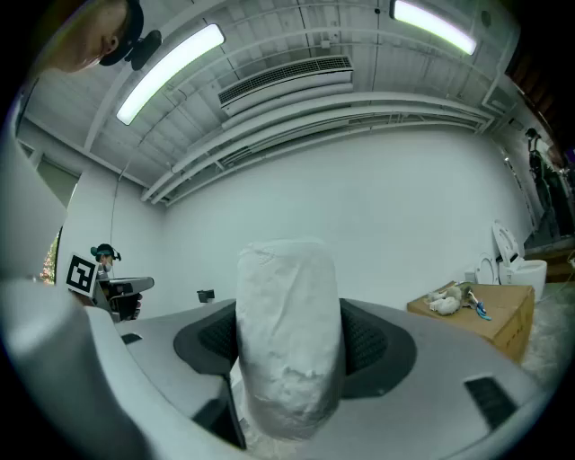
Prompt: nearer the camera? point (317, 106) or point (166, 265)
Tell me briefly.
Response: Point (317, 106) is nearer the lens.

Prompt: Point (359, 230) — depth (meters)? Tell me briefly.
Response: Depth: 1.16 m.

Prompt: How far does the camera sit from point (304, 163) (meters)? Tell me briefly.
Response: The camera is 1.47 m from point (304, 163).

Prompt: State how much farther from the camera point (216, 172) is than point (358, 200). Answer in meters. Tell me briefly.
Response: It's 0.48 m farther away.

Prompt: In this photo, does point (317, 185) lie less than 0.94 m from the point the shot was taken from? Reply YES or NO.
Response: NO.

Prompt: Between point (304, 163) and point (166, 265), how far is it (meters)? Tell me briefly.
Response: The distance is about 2.60 m.

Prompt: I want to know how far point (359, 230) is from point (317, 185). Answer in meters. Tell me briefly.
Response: About 0.62 m apart.

